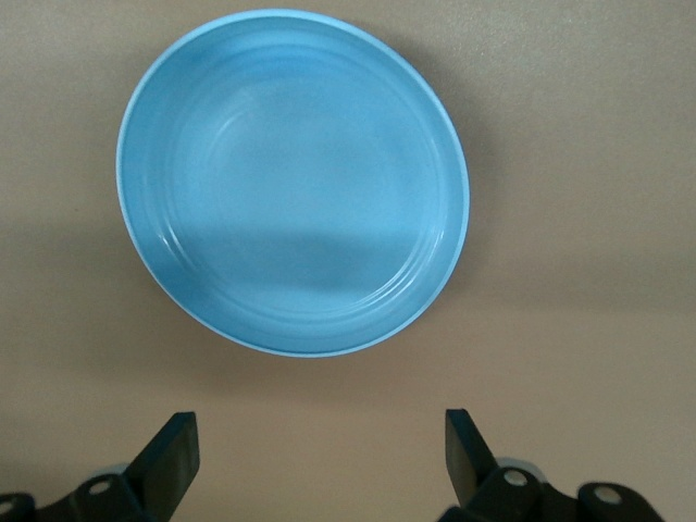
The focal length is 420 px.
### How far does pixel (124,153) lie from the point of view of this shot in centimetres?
23.0

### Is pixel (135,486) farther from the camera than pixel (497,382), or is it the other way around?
pixel (497,382)

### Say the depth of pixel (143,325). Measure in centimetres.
31.2

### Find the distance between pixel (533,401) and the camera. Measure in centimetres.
30.1

